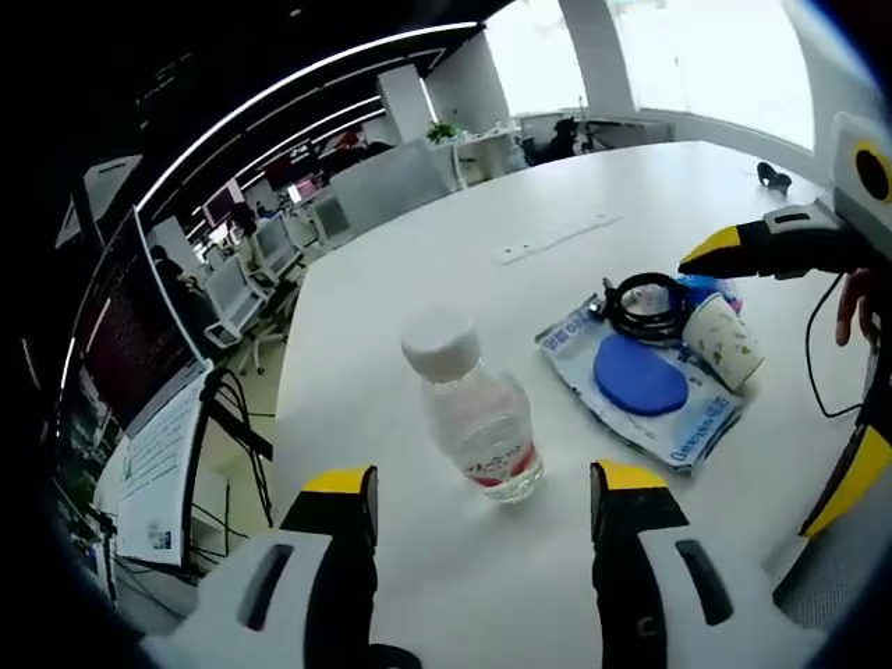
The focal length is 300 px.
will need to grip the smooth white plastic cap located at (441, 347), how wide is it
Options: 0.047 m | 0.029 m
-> 0.029 m
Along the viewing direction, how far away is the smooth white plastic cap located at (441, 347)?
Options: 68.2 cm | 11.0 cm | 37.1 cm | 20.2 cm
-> 11.0 cm
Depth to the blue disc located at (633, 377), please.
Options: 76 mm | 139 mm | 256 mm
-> 256 mm
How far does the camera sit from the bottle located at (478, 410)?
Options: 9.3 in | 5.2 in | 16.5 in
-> 5.2 in
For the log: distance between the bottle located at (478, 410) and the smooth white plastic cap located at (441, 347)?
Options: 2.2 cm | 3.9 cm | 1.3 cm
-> 3.9 cm
